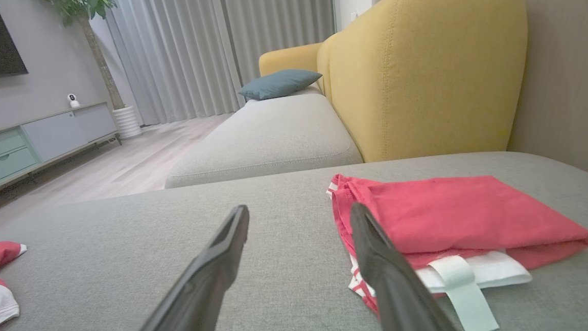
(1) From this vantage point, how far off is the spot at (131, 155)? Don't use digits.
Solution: two hundred forty-one centimetres
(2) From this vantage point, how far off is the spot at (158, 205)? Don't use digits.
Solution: forty-two centimetres
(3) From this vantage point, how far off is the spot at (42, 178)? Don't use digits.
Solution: two hundred nineteen centimetres
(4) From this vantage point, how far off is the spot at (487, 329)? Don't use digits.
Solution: sixteen centimetres
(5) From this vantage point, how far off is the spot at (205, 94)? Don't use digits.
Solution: three hundred eighty-four centimetres
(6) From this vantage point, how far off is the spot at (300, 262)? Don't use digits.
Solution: twenty-four centimetres
